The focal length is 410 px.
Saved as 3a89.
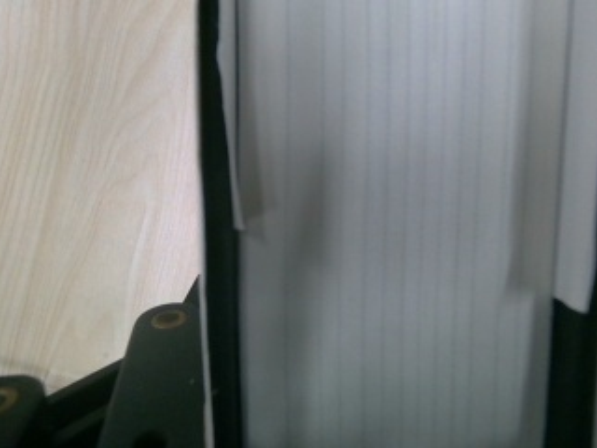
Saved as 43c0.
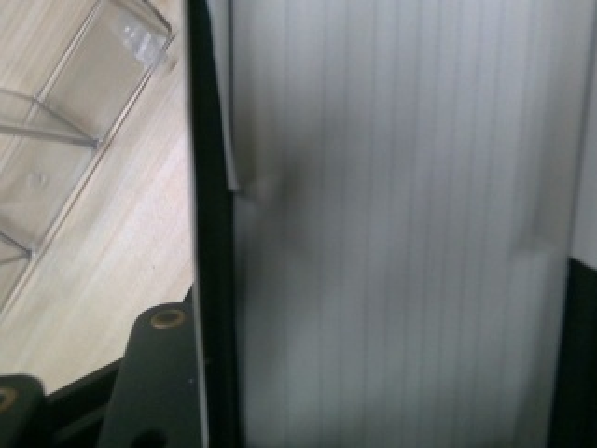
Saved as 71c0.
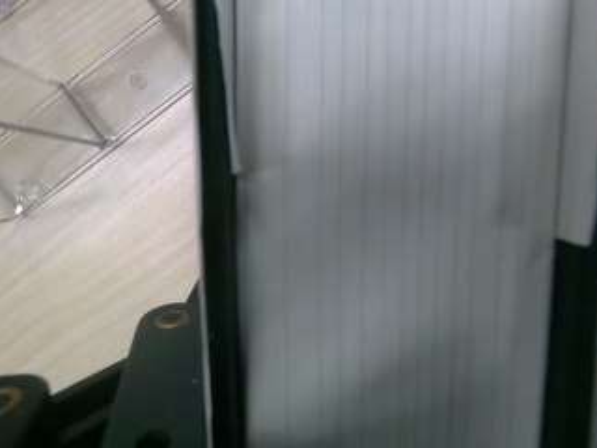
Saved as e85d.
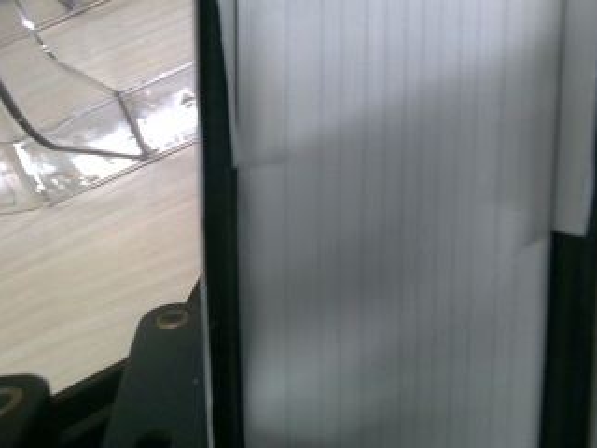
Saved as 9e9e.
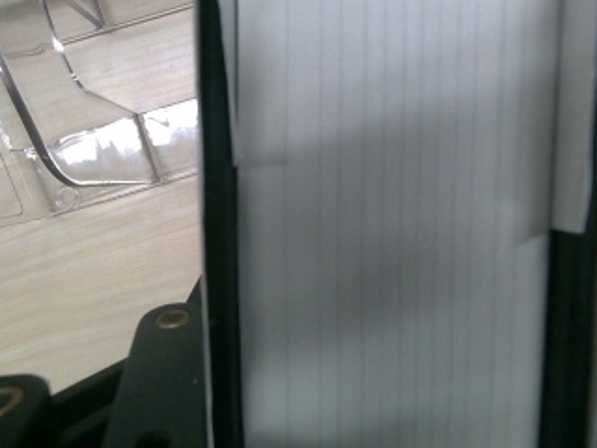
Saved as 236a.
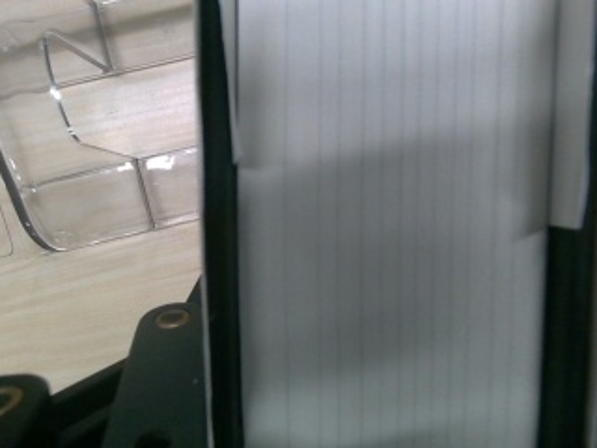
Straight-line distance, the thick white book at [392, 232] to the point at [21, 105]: 11 inches.
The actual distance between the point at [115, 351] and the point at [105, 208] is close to 4 inches.
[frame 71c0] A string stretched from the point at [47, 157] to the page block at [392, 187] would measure 11 inches.
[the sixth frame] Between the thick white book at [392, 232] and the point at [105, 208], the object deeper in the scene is the point at [105, 208].
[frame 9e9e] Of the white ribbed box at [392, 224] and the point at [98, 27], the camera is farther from the point at [98, 27].
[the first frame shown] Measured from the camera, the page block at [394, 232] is 2 inches away.
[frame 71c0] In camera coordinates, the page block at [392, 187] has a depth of 2 inches.
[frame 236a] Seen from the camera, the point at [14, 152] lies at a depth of 10 inches.
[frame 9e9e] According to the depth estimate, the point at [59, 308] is 11 inches from the camera.
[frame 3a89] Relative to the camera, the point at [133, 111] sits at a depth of 10 inches.
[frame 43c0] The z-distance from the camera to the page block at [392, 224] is 2 inches.
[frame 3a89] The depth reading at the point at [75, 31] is 10 inches.
